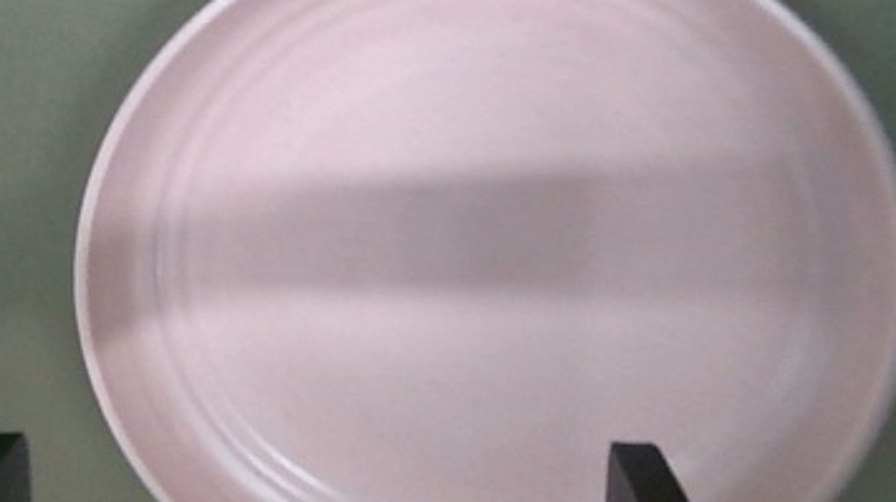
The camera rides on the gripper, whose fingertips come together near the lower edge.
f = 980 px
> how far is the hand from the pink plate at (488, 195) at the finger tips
104 millimetres
